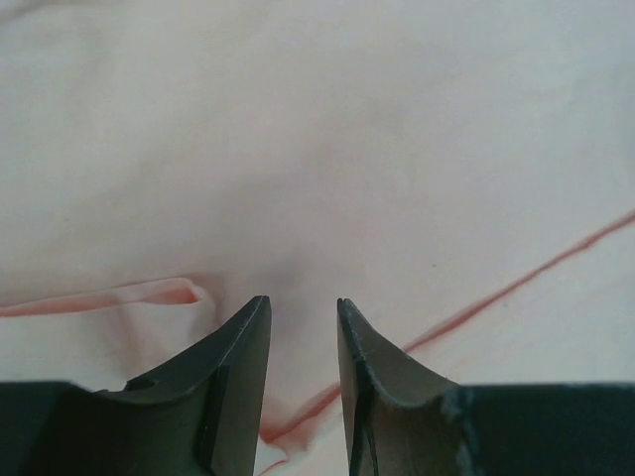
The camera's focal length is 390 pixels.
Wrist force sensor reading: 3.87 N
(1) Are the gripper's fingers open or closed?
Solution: Partly open
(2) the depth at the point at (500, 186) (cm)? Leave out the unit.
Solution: 19.6
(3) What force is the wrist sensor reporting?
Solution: The wrist sensor is reporting a force of 3.87 N.
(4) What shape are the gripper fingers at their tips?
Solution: Narrow and tapered
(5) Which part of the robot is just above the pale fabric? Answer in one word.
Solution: Gripper
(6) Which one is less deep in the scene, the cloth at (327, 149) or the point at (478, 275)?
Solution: cloth at (327, 149)
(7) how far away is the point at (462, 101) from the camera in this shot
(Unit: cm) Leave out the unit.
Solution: 18.4
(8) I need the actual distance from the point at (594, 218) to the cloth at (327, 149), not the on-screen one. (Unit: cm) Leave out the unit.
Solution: 15.9
